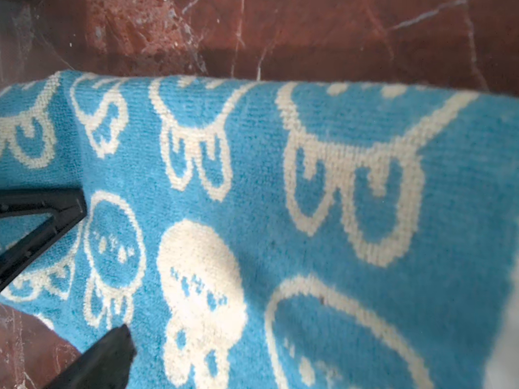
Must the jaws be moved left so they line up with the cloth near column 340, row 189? No.
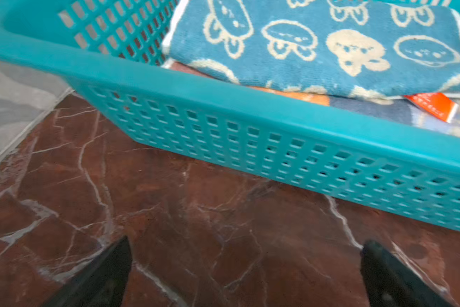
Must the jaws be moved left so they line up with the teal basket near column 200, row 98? Yes.
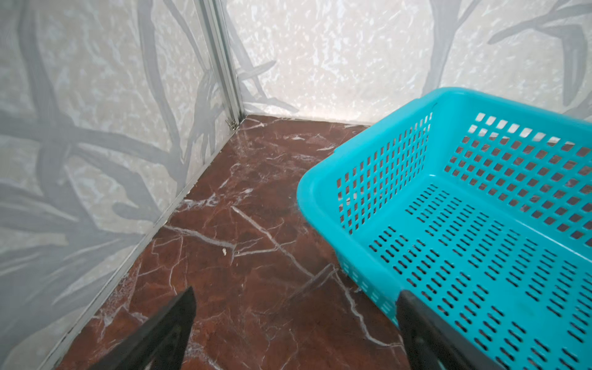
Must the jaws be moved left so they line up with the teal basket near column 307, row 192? No.
